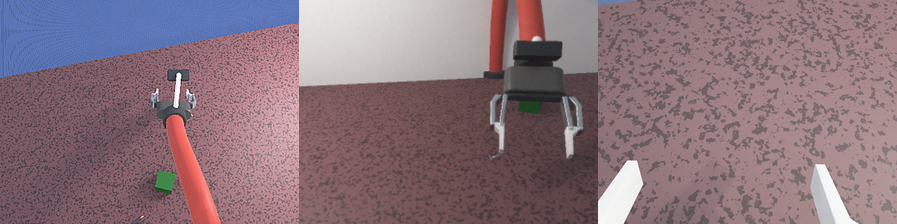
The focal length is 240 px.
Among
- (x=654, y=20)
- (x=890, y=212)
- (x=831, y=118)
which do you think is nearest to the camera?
(x=890, y=212)

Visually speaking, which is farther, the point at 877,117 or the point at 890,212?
the point at 877,117

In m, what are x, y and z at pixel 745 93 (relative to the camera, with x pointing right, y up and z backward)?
(-0.002, 0.018, -0.245)

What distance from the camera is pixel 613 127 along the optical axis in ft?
0.746

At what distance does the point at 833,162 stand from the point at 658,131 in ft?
0.528

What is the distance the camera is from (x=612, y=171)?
210 millimetres

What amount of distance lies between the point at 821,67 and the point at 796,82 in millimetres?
34

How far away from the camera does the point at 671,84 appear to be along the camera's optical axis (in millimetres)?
248

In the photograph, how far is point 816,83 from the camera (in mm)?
251

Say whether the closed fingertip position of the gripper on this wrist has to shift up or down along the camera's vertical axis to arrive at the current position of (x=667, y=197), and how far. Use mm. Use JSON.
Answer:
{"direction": "down", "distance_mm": 34}

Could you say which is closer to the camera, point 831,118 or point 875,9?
point 831,118

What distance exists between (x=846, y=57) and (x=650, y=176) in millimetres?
230

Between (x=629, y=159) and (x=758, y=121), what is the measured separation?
0.120 m

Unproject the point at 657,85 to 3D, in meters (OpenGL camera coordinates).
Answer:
(-0.091, 0.026, -0.248)

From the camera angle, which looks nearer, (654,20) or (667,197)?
(667,197)

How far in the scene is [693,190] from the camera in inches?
8.01

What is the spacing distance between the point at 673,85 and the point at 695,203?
0.118m

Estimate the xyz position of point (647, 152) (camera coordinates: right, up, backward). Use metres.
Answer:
(-0.089, -0.036, -0.217)

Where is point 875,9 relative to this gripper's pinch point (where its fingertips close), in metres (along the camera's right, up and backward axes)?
(0.169, 0.163, -0.156)

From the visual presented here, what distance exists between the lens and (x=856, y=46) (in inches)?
10.74

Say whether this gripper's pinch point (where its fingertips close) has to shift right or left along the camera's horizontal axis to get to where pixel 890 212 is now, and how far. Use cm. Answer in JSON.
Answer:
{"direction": "right", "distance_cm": 12.9}

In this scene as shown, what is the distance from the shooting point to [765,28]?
0.929 feet

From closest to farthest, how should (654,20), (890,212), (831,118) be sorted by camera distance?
(890,212)
(831,118)
(654,20)

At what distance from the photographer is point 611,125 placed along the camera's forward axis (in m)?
0.228

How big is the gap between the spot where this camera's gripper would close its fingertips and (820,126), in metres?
0.121

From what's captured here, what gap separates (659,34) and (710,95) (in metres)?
0.101

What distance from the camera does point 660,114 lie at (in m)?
0.234
